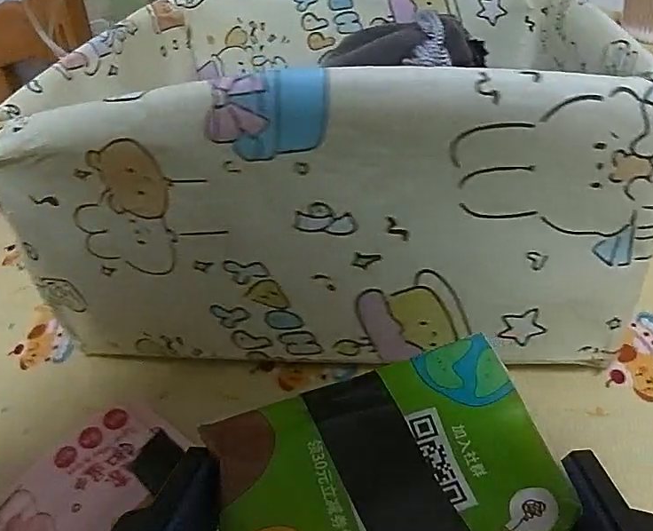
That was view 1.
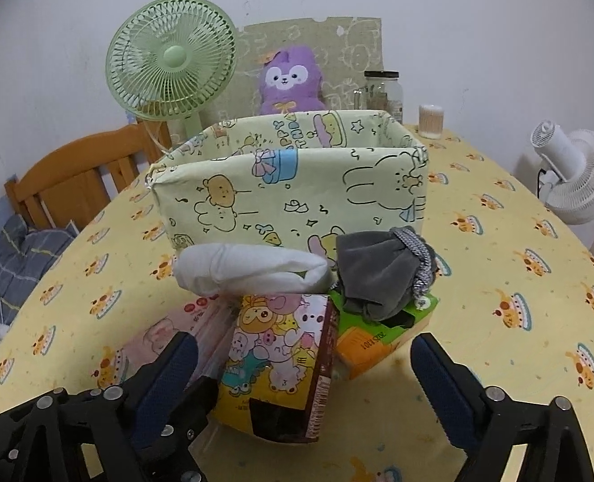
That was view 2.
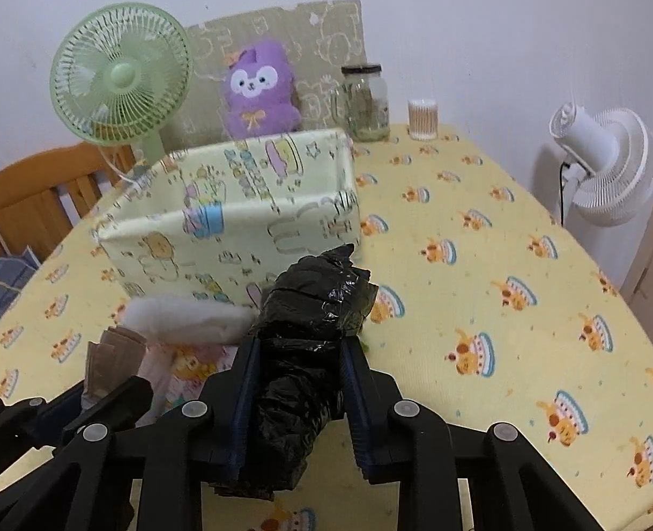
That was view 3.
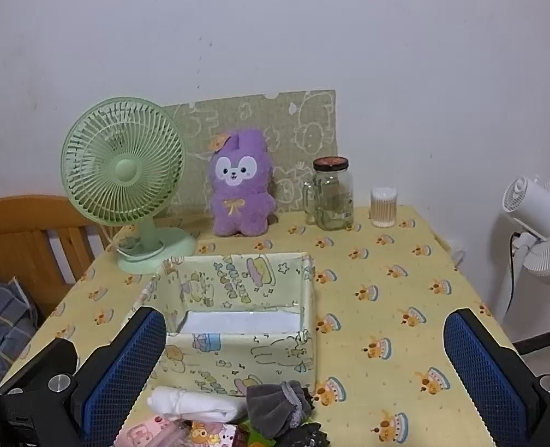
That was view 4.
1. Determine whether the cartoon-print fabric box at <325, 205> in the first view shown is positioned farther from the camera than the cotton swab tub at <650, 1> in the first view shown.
No
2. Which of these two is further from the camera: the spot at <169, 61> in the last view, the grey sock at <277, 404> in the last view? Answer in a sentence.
Seen from the camera, of the spot at <169, 61> in the last view and the grey sock at <277, 404> in the last view the further one is the spot at <169, 61> in the last view.
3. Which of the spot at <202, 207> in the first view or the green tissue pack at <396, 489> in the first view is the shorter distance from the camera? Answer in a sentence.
Between the spot at <202, 207> in the first view and the green tissue pack at <396, 489> in the first view, the lens is nearest to the green tissue pack at <396, 489> in the first view.
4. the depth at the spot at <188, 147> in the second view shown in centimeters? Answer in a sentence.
The spot at <188, 147> in the second view shown lies at roughly 23.1 centimeters from the camera.
